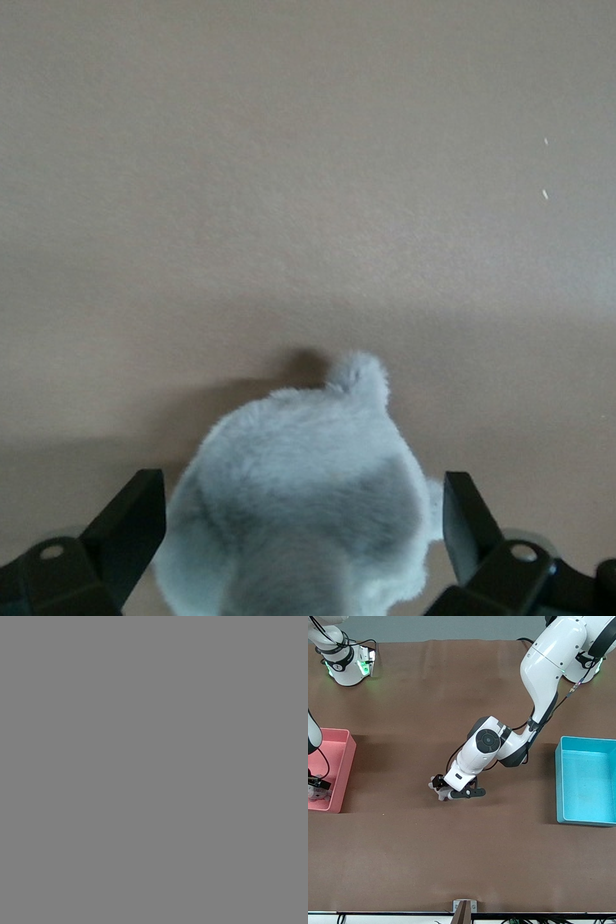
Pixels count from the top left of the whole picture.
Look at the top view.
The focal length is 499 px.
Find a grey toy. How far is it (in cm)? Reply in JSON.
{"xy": [299, 449], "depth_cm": 14.9}
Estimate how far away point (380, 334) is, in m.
0.21
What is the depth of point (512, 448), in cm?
24.3
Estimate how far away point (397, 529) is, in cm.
14.6
